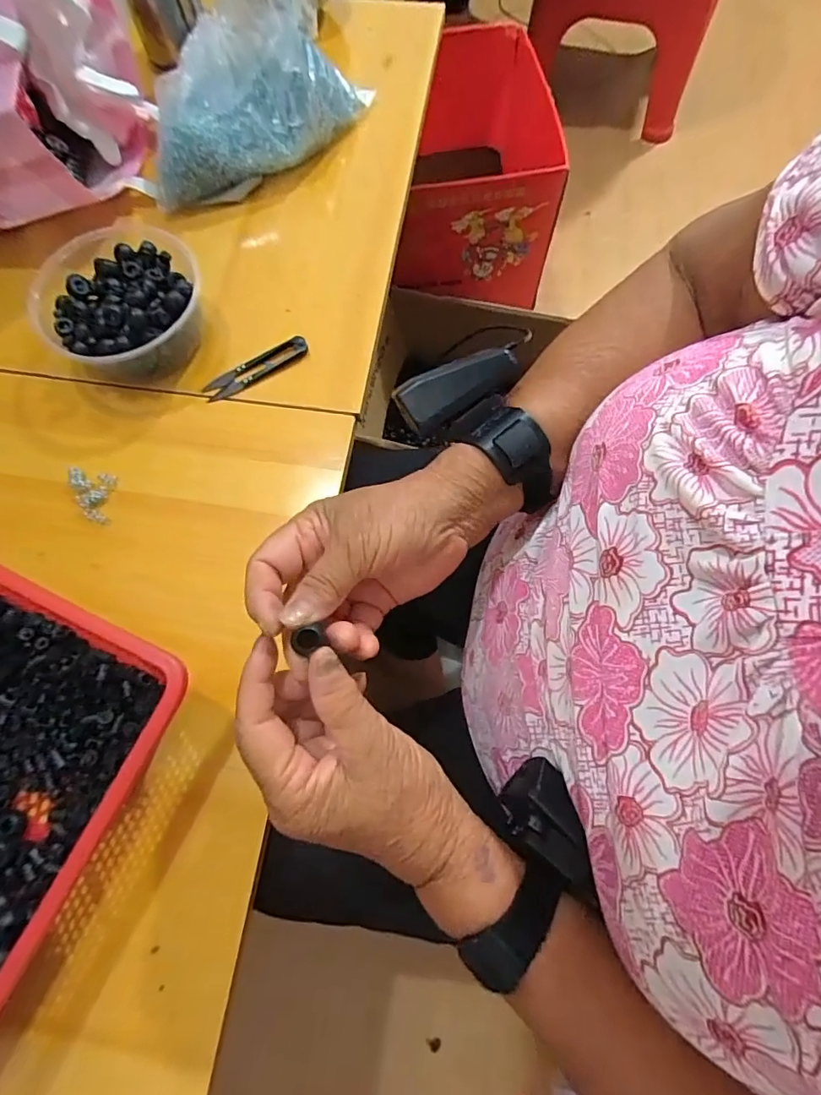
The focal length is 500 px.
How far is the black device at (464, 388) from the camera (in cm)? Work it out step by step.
Endpoints: (404, 421), (514, 353)
Real size ≈ 7.5 cm
Apparent size = sqrt((514 - 404)^2 + (421 - 353)^2) = 129 px
Distance from the camera = focal length * real size / apparent size = 500 * 7.5 / 129 = 29.1 cm
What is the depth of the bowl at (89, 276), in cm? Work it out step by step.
Endpoints: (27, 305), (201, 305)
Real size ≈ 15.6 cm
Apparent size = 201 - 27 = 174 px
Distance from the camera = focal length * real size / apparent size = 500 * 15.6 / 174 = 44.8 cm
